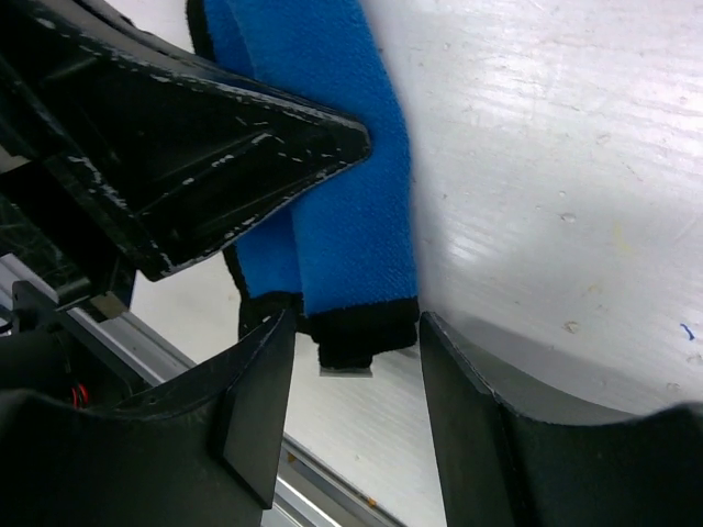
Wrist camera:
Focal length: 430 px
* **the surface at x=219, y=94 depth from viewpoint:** 12.5 centimetres
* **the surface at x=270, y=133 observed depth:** 13.8 centimetres
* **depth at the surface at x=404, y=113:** 16.4 centimetres
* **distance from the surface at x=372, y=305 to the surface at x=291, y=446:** 11.2 centimetres
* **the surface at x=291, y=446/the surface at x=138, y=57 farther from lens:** the surface at x=291, y=446
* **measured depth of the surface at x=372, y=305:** 16.0 centimetres
